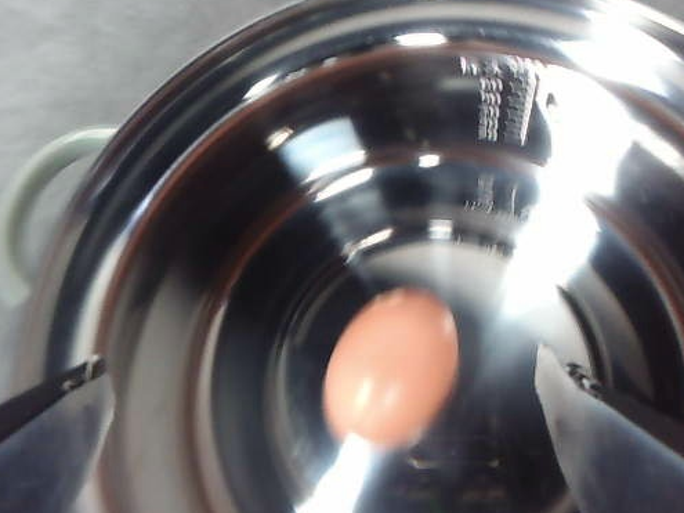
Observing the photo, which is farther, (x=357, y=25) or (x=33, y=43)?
(x=33, y=43)

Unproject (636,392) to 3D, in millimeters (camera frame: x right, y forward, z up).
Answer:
(109, 234, -50)

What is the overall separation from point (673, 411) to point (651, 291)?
0.137 ft

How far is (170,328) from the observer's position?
228 mm

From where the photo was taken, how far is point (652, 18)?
172 mm

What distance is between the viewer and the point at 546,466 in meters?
0.244

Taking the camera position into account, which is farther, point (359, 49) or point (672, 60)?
point (359, 49)

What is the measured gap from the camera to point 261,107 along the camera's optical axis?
21.5 centimetres

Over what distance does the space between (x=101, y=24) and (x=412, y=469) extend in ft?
1.092

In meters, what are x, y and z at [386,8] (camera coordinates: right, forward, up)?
(0.014, 0.200, 0.079)

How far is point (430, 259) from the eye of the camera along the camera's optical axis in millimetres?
276

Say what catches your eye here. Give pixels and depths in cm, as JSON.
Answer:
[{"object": "egg", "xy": [391, 364], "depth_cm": 21.1}, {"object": "open steamer", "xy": [333, 271], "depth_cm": 27.1}]

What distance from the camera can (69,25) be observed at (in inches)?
15.92

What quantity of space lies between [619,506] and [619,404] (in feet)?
0.055

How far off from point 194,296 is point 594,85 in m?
0.155

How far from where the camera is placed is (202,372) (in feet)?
0.793

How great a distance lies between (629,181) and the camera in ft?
0.681
